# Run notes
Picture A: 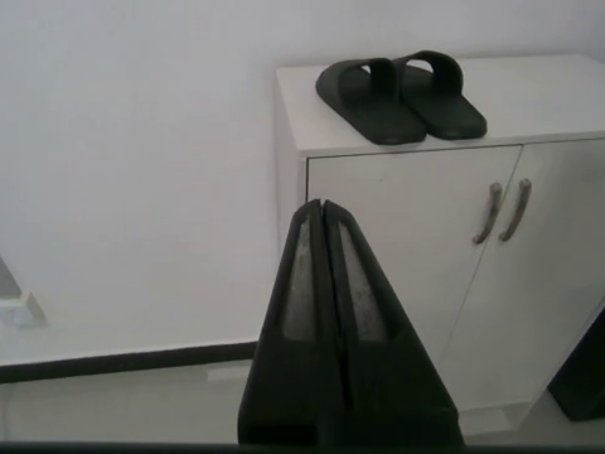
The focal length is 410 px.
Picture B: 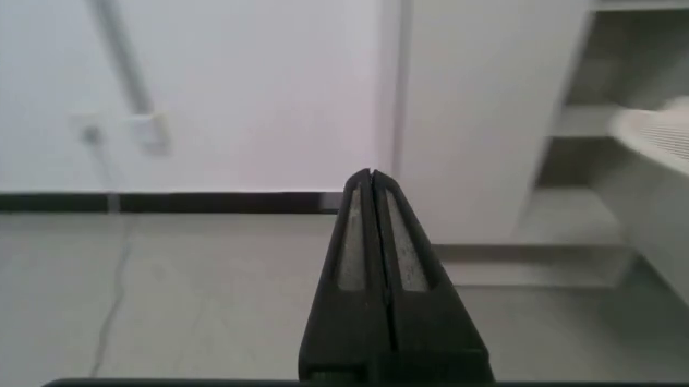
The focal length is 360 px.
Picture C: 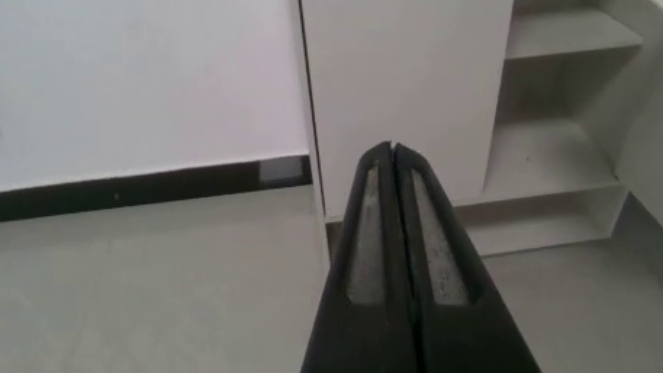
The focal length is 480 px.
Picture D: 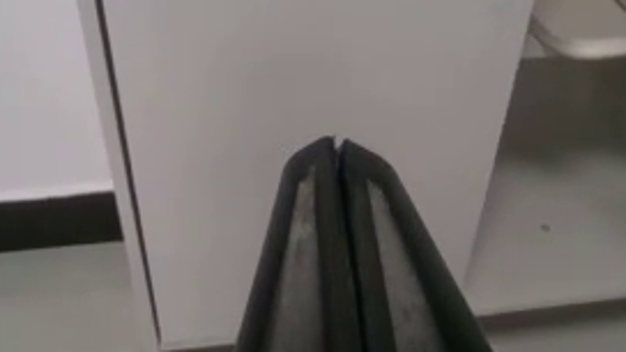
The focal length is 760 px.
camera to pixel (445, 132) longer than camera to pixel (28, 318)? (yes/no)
no
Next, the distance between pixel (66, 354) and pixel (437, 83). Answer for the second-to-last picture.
544 mm
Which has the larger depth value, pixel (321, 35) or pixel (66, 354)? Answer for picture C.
pixel (66, 354)
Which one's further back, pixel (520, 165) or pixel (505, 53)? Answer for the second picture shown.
pixel (520, 165)
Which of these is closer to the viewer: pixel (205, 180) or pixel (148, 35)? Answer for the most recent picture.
pixel (148, 35)
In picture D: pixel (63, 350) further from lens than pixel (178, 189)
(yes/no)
yes
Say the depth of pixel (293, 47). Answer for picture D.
330 mm
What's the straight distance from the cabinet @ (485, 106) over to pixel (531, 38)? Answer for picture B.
85 mm
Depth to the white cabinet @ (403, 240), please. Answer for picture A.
420 mm
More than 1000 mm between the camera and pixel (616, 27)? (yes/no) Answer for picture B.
no
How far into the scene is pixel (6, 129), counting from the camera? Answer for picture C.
675 mm
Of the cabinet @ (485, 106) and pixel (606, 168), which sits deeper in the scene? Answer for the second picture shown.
pixel (606, 168)
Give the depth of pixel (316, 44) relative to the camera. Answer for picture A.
515 mm
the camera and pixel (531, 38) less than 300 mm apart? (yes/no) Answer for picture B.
no
